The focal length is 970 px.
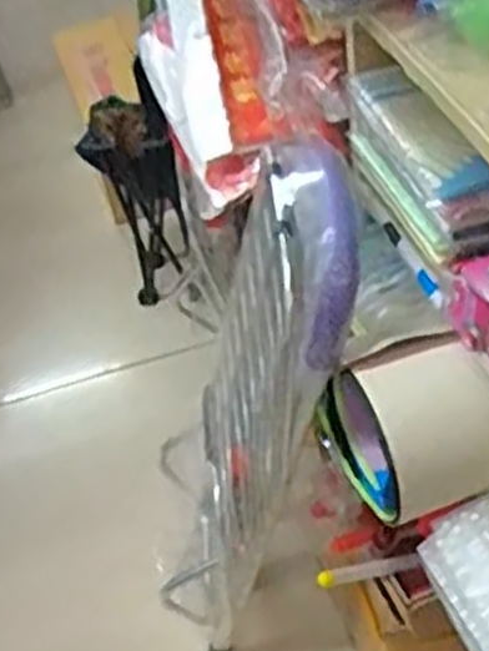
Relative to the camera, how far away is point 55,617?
1.668 m

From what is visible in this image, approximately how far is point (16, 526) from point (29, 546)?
4.4 centimetres

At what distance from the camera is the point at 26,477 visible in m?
1.752

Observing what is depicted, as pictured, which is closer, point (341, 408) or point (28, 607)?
point (341, 408)

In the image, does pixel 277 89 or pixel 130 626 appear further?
pixel 130 626

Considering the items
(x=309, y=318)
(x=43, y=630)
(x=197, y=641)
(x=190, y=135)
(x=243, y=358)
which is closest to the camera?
(x=309, y=318)

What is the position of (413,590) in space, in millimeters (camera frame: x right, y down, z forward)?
(222, 349, 1243)

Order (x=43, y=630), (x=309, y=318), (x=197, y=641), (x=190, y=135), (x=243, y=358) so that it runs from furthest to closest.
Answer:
(x=43, y=630), (x=197, y=641), (x=190, y=135), (x=243, y=358), (x=309, y=318)

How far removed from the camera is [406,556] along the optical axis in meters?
1.240

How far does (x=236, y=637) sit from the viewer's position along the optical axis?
1.528m

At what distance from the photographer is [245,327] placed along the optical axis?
113.6cm

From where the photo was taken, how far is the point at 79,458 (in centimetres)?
175.4

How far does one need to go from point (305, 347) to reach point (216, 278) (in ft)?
2.384

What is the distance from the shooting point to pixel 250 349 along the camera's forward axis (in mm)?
1121

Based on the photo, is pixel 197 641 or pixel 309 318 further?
pixel 197 641

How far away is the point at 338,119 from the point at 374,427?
368 millimetres

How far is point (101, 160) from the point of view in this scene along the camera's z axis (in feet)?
6.496

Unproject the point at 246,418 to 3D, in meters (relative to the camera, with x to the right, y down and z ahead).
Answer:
(0.002, 0.112, 1.166)

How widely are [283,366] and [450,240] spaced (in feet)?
0.756

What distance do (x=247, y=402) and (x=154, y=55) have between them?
54.5cm

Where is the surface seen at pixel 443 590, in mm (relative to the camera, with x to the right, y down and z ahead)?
(199, 265, 941)

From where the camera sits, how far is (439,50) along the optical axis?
859mm

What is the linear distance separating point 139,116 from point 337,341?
101.7 cm
